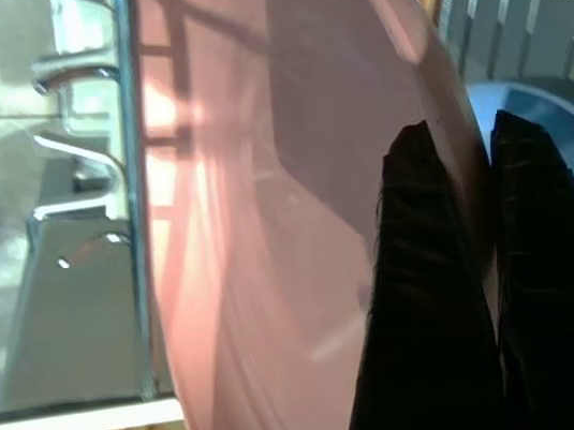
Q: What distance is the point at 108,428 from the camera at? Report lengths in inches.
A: Depth: 10.5 in.
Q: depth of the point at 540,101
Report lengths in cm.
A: About 21.5 cm from the camera.
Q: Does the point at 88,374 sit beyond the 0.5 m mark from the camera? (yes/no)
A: No
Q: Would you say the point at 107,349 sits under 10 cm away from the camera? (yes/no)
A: No
